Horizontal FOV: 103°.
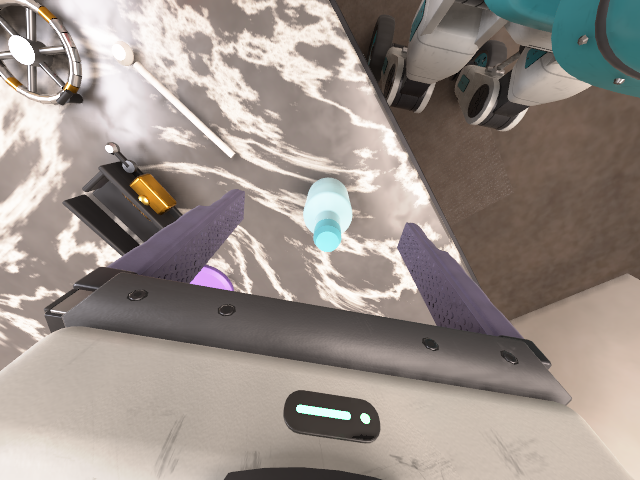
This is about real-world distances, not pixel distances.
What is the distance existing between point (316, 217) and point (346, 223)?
0.129ft

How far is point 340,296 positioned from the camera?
467mm

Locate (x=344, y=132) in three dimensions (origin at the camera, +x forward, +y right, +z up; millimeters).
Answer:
(347, 33, 146)

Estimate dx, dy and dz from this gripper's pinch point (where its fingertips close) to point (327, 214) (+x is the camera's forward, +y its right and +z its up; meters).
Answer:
(0.067, 0.005, 0.011)

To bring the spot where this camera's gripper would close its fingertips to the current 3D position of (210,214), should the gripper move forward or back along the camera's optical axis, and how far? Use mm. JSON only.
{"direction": "back", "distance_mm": 60}

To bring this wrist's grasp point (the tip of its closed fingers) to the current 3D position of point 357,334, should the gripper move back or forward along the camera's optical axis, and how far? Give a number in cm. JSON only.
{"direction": "back", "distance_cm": 13.6}

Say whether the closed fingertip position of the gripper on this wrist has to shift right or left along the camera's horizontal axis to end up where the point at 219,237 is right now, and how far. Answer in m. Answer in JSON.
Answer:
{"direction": "left", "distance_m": 0.066}

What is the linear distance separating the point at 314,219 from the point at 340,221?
3.0 centimetres

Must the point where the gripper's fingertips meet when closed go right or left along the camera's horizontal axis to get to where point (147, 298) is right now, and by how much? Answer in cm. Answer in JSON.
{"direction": "left", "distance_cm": 5.0}

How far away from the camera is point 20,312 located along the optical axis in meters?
0.51

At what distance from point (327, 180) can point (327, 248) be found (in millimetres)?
134

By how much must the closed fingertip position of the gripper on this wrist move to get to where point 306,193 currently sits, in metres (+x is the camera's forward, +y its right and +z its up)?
(0.178, -0.024, 0.054)

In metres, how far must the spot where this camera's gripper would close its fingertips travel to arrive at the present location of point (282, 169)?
0.19

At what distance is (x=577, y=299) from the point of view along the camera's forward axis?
1.47 m

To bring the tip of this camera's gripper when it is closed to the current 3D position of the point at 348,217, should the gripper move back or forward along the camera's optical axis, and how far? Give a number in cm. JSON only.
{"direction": "forward", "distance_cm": 9.5}

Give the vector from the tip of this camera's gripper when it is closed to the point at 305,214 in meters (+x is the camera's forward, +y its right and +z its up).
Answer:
(0.098, -0.021, 0.015)

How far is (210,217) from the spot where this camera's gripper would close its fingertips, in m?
0.09

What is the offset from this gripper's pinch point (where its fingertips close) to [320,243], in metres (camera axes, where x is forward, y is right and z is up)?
(0.040, -0.003, -0.019)

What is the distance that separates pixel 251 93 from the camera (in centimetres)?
33.1

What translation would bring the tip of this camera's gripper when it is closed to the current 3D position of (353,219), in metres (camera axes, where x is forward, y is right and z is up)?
(0.194, 0.049, 0.016)
